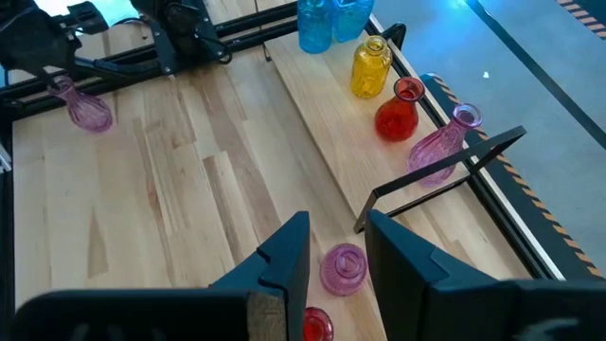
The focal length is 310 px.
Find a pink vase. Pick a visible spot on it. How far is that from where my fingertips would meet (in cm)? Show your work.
Where the fingertips would meet: pixel (339, 222), depth ≈ 10.9 cm
Pink vase: pixel (345, 270), depth ≈ 35.9 cm
Ahead = object depth - fingertip depth = 35.9 - 10.9 = 25.0 cm
Right of the fingertips ≈ 3.0 cm
Down from the fingertips ≈ 9.8 cm
Total distance = √(ahead² + right² + down²) = √(25.0² + 3.0² + 9.8²) = 27.0 cm
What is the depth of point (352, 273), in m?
0.36
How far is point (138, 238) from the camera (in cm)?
48.7
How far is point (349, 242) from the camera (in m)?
0.48
